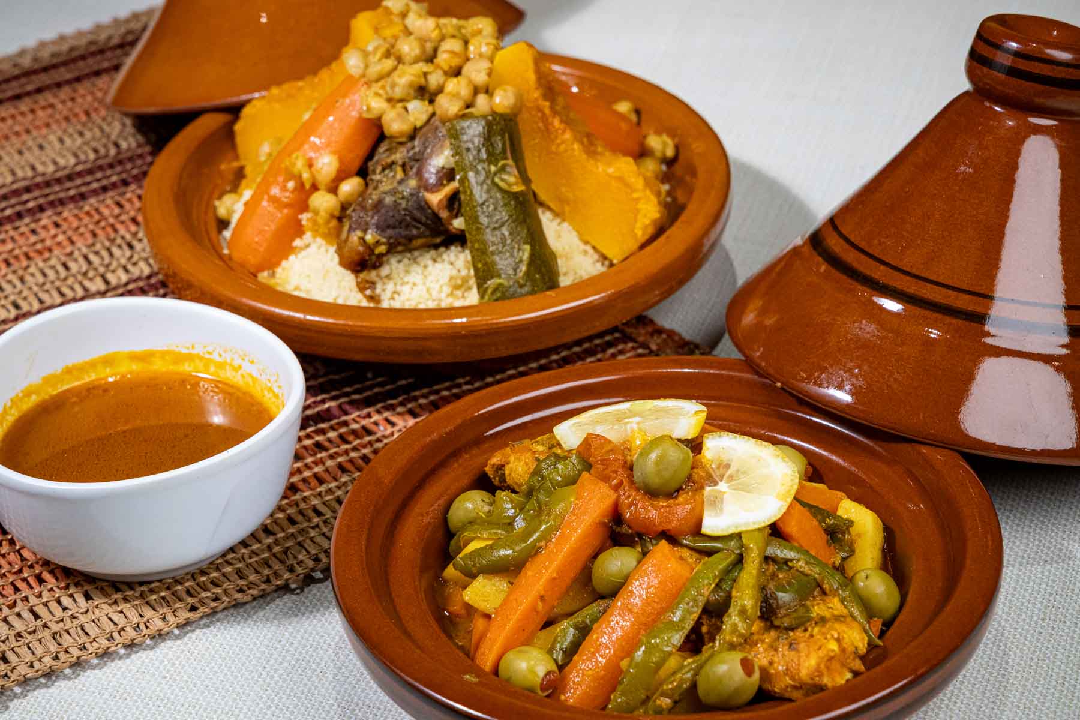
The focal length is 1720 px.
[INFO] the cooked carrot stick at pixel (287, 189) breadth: 0.02 m
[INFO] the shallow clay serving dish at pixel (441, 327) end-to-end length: 0.24 m
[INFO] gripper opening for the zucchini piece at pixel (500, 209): 0.03 m
